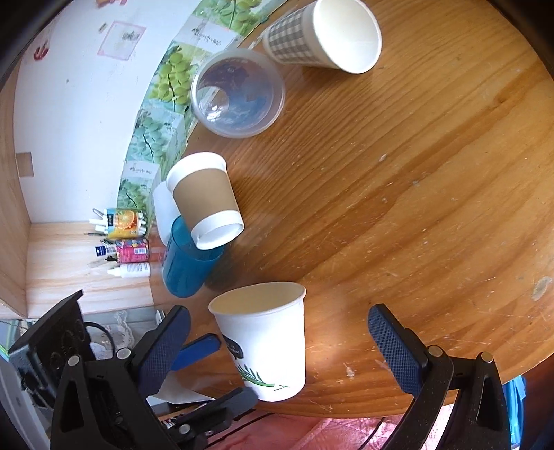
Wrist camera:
* **Distance (the surface at 376,168, the round wooden table at 416,208) (m):** 0.037
* **lens-to-surface at 281,260 distance (m):** 0.185
* **depth reading for the round wooden table at 416,208 (m):** 0.109
* **depth at the surface at 114,313 (m):** 0.486
* **3D distance between the surface at 258,99 and the surface at 329,385 (m):** 0.285
* **the surface at 329,385 depth from viewpoint (m):** 0.151
